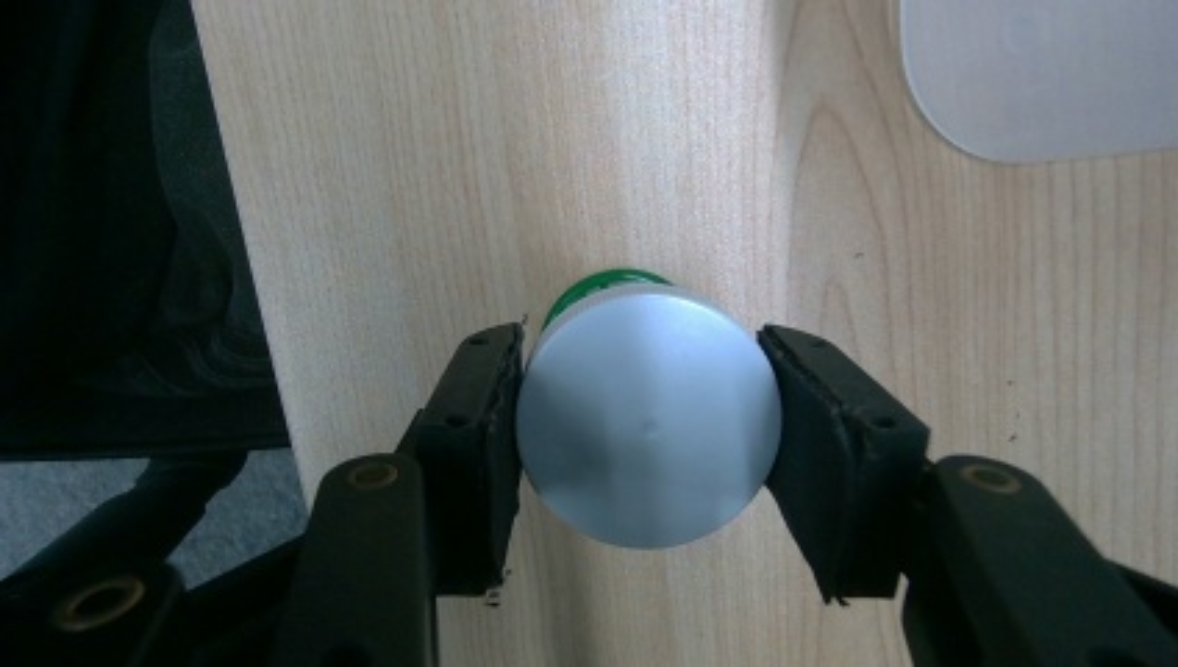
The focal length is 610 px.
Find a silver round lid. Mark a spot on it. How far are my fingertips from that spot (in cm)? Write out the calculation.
Where the fingertips would meet: pixel (635, 368), depth ≈ 11.2 cm
Silver round lid: pixel (648, 412), depth ≈ 8.4 cm
Ahead = object depth - fingertip depth = 8.4 - 11.2 = -2.8 cm
Right of the fingertips ≈ 0.0 cm
Down from the fingertips ≈ 0.5 cm
Distance = √(ahead² + right² + down²) = √((-2.8)² + 0.0² + 0.5²) = 2.8 cm
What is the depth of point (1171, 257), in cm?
14.0
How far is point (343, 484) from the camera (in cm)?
6.6
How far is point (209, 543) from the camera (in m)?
0.737
